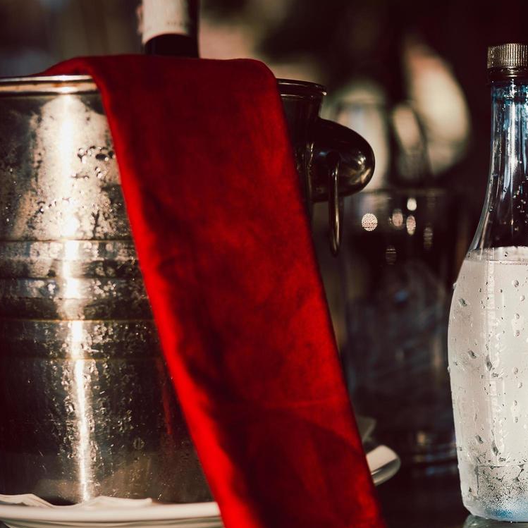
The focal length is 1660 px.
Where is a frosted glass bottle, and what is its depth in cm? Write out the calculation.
Location: (522, 322)
Edges: (514, 44), (522, 521)
Size in the image = sqrt((522 - 514)^2 + (521 - 44)^2) = 477 px
Physical size ≈ 22.0 cm
Distance from the camera = focal length * physical size / size in the image = 1660 * 22.0 / 477 = 76.6 cm
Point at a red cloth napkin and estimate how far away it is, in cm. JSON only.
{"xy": [236, 300], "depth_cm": 71.2}
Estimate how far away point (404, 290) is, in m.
0.978
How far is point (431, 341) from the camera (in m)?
0.996
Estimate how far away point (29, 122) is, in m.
0.718
